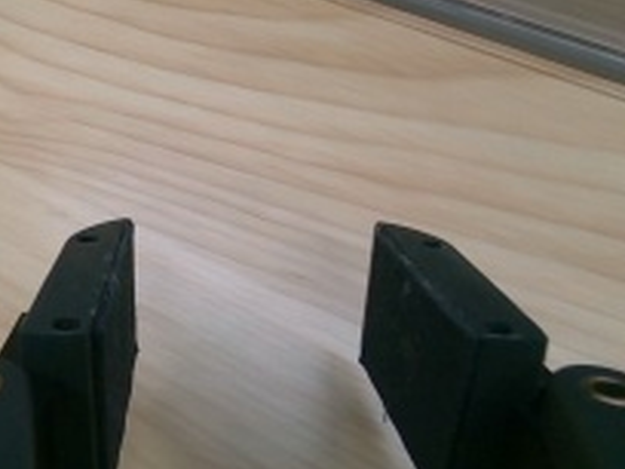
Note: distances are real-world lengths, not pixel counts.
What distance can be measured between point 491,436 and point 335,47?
0.367 feet

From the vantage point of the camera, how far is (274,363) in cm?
12.2

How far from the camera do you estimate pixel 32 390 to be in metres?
0.064

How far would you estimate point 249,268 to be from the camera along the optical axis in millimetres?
132

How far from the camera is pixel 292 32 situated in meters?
0.167

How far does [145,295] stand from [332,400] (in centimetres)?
4.0

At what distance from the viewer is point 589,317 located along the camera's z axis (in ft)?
0.443

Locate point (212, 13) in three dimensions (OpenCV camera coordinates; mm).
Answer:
(-26, -56, 168)

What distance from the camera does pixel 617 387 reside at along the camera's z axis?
74mm

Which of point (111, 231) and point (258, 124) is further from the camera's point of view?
point (258, 124)

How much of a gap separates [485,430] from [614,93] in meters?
0.114

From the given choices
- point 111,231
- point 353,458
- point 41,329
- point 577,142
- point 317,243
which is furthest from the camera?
point 577,142

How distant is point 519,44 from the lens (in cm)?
17.1

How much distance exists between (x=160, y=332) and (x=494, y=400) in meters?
0.067

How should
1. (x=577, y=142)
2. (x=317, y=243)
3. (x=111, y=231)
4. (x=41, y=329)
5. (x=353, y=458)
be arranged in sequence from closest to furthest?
(x=41, y=329) → (x=111, y=231) → (x=353, y=458) → (x=317, y=243) → (x=577, y=142)

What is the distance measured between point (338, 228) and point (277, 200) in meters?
0.014

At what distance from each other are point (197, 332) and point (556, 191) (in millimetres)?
81

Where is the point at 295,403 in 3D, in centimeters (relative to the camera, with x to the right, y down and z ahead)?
(-0.3, 3.0, 11.9)

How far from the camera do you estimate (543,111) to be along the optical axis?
16.1cm

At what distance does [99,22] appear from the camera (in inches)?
6.41

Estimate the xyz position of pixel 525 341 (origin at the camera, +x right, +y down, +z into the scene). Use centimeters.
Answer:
(2.2, 1.1, 7.5)

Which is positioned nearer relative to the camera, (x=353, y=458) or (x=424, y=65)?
(x=353, y=458)
